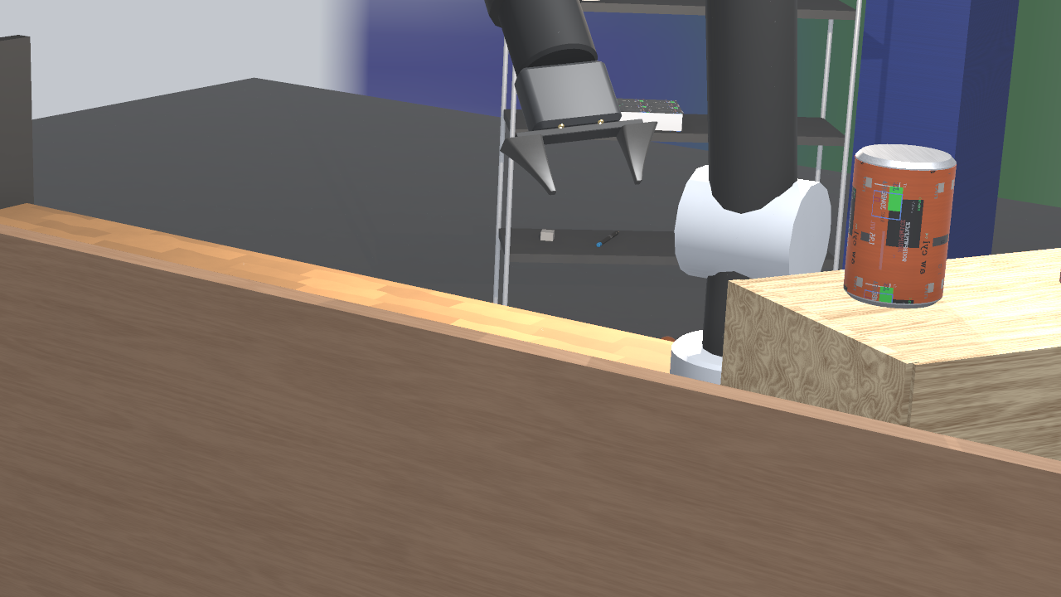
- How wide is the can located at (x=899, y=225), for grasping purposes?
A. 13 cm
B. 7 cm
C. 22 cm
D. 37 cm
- B. 7 cm
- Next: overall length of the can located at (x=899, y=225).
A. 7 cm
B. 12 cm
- B. 12 cm
